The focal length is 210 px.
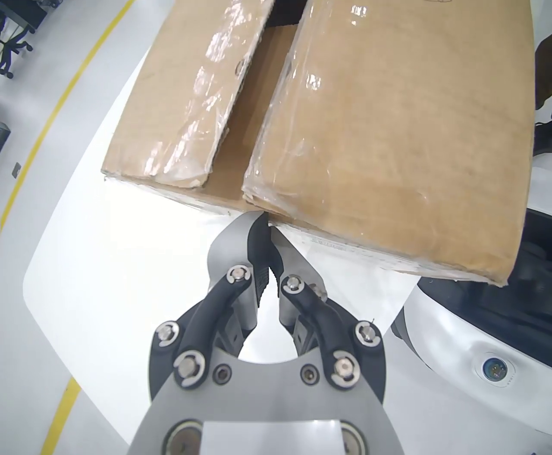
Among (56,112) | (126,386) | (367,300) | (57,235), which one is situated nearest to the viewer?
(367,300)

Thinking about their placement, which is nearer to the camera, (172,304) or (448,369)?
(172,304)

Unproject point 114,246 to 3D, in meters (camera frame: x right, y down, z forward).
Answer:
(-0.261, 0.027, 0.339)

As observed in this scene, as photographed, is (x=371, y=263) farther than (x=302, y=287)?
Yes

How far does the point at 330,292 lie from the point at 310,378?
8.04 inches

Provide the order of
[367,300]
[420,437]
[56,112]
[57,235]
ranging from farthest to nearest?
[56,112] → [420,437] → [57,235] → [367,300]

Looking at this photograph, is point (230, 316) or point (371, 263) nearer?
point (230, 316)

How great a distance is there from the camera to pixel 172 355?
64 millimetres

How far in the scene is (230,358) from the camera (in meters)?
0.06

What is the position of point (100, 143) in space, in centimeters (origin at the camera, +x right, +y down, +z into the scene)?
(-32.6, -16.8, 38.0)

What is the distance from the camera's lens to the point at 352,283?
0.24m

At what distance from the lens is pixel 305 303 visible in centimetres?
8.1

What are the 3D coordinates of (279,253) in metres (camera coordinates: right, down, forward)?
(0.005, 0.012, 0.110)

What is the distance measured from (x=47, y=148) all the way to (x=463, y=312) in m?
2.50

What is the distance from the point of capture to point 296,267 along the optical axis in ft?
0.33

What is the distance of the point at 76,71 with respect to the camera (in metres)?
1.50

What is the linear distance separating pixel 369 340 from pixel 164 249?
1.029ft

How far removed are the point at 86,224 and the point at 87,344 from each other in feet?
0.69

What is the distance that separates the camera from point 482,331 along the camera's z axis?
40.2cm

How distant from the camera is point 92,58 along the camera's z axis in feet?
4.83

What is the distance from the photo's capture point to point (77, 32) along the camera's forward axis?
1.62m

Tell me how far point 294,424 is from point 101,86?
209.5cm

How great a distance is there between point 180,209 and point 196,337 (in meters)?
0.28
